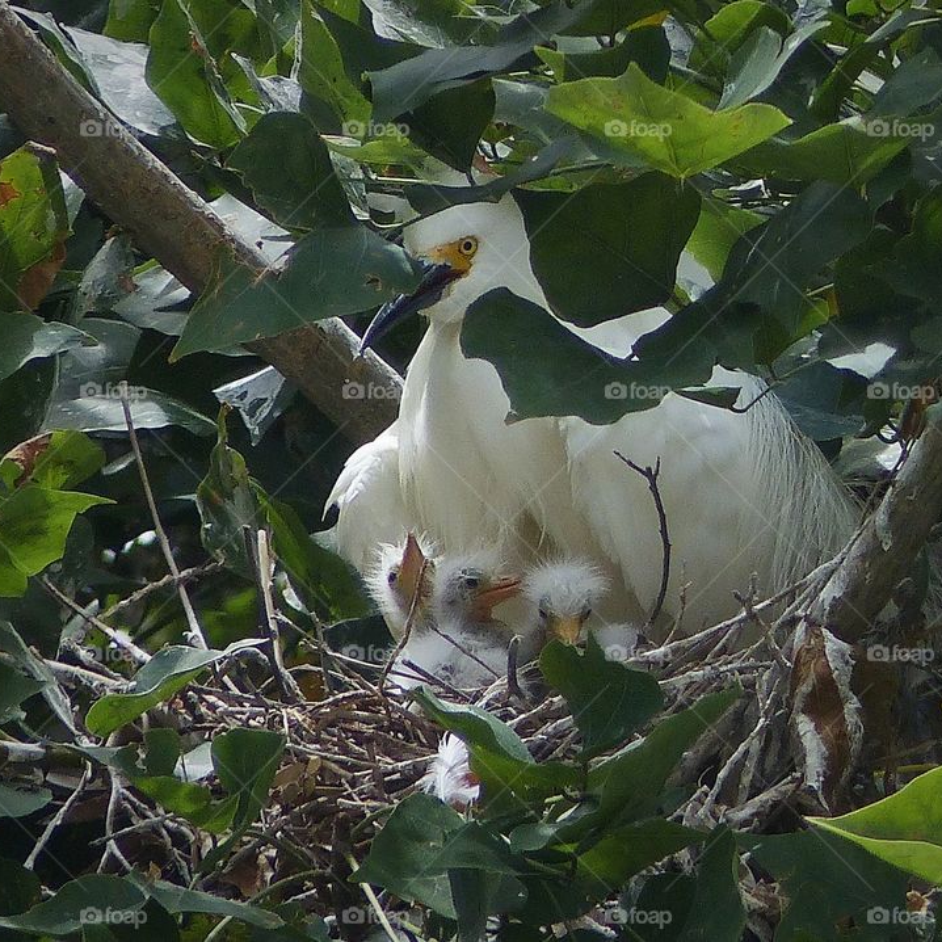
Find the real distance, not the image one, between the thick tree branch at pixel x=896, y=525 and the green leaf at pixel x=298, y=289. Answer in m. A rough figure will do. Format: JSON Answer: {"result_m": 0.4}
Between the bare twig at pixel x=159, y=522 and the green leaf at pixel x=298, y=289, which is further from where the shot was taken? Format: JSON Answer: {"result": "bare twig"}
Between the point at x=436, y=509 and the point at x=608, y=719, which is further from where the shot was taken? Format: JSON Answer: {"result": "point at x=436, y=509"}
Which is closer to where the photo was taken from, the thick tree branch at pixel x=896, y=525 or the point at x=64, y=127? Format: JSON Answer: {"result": "thick tree branch at pixel x=896, y=525"}
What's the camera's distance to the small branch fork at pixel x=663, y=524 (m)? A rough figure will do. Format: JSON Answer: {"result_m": 1.5}
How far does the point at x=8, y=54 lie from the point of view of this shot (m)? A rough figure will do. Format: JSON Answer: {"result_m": 1.6}
